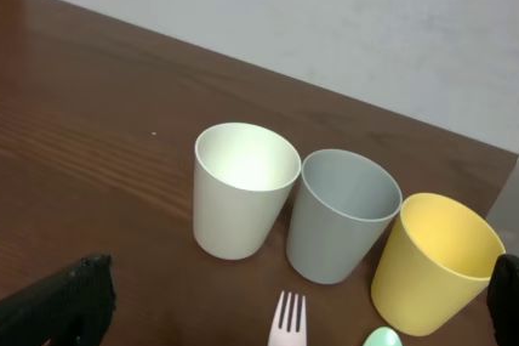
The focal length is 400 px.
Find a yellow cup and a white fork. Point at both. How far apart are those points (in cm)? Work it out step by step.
Yellow cup: at (421, 288), depth ≈ 25.5 cm
White fork: at (286, 334), depth ≈ 26.0 cm
Offset across the image ≈ 9.3 cm
Depth offset = 26.0 − 25.5 = 0.5 cm
Distance = √(offset across the image² + depth offset²) = √(9.3² + 0.5²) = 9.3 cm
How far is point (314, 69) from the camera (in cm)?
61.7
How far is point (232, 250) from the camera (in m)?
0.290
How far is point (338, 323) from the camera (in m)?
0.281
